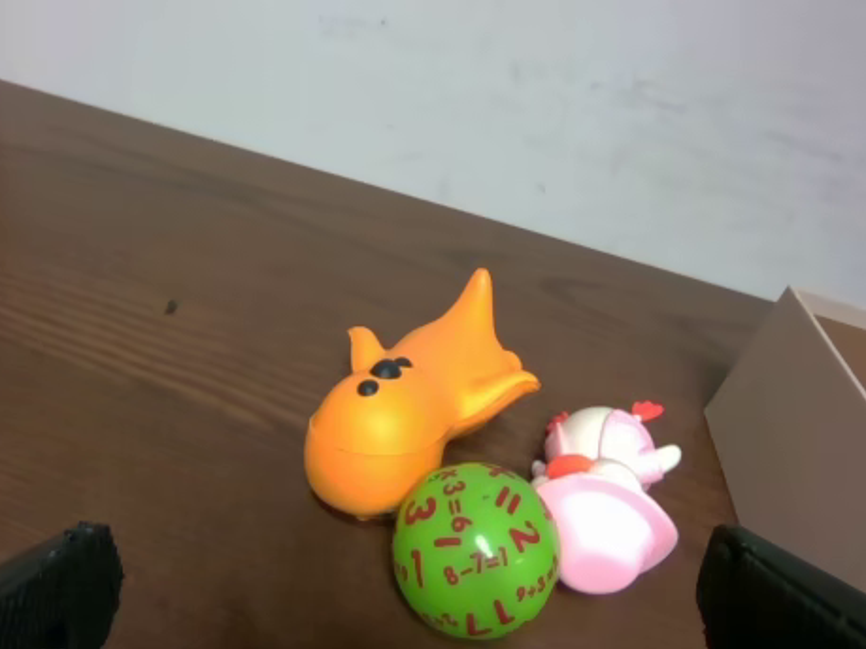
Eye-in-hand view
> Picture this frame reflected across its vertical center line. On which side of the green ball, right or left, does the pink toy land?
left
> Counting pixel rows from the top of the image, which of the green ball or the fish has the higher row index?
the green ball
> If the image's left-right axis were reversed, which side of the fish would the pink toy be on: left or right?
left
